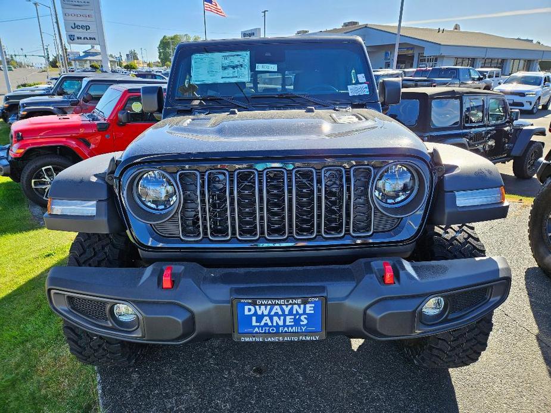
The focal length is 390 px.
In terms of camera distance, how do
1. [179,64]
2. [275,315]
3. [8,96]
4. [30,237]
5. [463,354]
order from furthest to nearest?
[8,96] → [30,237] → [179,64] → [463,354] → [275,315]

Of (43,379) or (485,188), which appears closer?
(485,188)

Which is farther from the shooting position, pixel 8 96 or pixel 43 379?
pixel 8 96

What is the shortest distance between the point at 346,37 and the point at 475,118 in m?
4.01

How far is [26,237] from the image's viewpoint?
15.6 ft

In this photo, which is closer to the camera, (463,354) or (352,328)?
(352,328)

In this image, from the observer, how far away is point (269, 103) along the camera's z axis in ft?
9.62

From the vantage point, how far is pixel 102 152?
244 inches

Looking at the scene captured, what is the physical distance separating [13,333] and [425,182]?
9.82 ft

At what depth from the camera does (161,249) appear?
2.00 metres

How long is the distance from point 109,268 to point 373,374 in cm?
170

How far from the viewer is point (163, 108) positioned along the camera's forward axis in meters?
3.15

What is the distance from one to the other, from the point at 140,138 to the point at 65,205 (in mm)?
522

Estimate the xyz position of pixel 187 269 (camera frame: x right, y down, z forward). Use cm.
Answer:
(-41, 30, 183)

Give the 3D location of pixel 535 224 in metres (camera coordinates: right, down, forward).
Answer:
(2.29, 0.15, 3.47)

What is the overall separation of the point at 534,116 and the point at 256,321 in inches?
775

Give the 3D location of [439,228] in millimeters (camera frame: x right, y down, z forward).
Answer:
(976, 133, 2338)

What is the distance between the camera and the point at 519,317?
3.03m

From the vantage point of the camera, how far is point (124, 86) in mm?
6672

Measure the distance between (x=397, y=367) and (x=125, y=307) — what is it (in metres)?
1.71

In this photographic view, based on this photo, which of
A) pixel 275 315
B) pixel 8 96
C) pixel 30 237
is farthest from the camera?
pixel 8 96

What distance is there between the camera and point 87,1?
713 inches

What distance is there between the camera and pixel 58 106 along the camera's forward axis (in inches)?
366
